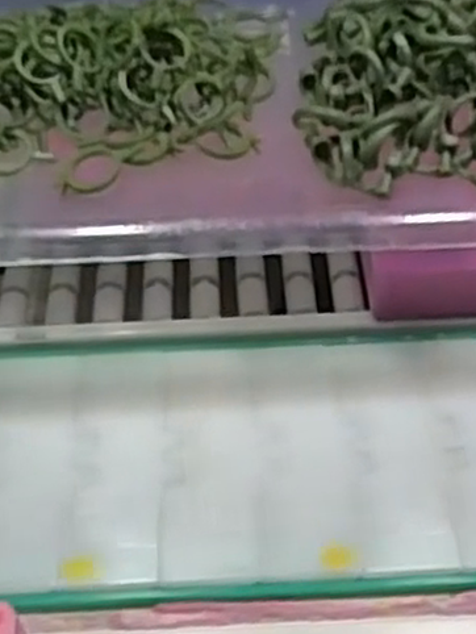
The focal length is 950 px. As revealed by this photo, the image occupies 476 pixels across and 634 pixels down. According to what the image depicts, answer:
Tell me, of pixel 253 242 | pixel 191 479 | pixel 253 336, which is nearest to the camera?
pixel 253 242

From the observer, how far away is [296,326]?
0.445 m

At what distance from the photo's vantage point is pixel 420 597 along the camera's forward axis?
0.358 metres

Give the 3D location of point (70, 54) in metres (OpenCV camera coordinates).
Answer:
(-0.067, -0.105, 0.376)

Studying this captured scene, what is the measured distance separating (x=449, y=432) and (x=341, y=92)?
147 millimetres

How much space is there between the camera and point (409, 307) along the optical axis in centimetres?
43.7

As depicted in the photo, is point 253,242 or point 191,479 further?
point 191,479

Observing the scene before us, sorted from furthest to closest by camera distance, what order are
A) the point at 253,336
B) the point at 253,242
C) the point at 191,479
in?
the point at 253,336 > the point at 191,479 > the point at 253,242

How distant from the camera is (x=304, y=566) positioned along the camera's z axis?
360 millimetres

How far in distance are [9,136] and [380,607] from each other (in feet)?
0.762

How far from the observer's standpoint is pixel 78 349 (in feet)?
1.426

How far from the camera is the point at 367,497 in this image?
1.241ft

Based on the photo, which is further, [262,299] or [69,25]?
[262,299]

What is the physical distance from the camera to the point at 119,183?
0.362 meters

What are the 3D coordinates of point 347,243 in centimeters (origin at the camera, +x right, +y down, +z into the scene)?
(4.1, -2.7, 34.9)

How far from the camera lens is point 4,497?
38.1 centimetres

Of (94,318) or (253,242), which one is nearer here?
(253,242)

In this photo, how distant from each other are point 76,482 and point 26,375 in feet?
0.205

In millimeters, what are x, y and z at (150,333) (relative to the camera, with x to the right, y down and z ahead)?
(-41, 8, 445)

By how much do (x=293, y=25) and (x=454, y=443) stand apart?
19.8 centimetres

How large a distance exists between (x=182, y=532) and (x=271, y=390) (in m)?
0.077

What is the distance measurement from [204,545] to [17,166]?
0.165 meters

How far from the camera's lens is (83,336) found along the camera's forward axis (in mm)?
444
